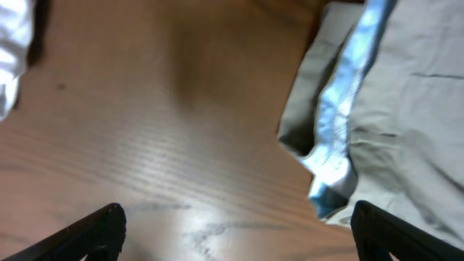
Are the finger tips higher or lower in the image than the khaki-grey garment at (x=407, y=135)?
In the image, the finger tips appear lower than the khaki-grey garment at (x=407, y=135).
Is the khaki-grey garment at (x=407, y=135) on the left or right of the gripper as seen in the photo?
Right.
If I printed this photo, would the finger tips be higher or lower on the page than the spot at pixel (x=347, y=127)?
In the photo, the finger tips appear lower than the spot at pixel (x=347, y=127).
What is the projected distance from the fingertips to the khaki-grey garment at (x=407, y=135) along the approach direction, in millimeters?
141 mm from the fingertips.
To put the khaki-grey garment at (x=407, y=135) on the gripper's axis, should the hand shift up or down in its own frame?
Move down.
